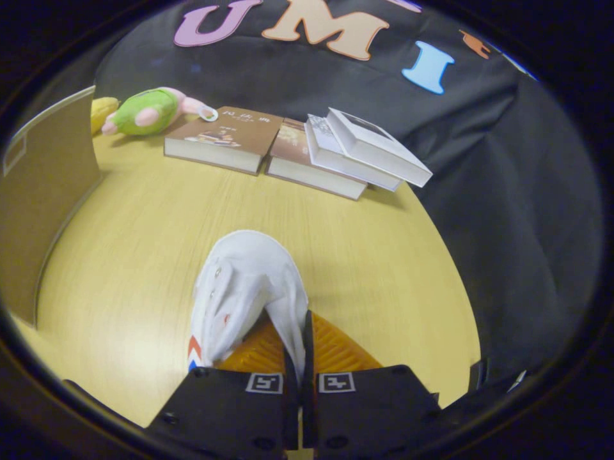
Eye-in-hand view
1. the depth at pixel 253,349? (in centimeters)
about 9.2 centimeters
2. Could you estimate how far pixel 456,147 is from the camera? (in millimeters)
about 622 millimeters
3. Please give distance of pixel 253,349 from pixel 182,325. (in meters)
about 0.093 meters
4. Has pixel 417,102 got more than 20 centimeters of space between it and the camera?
yes
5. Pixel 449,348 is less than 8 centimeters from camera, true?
no
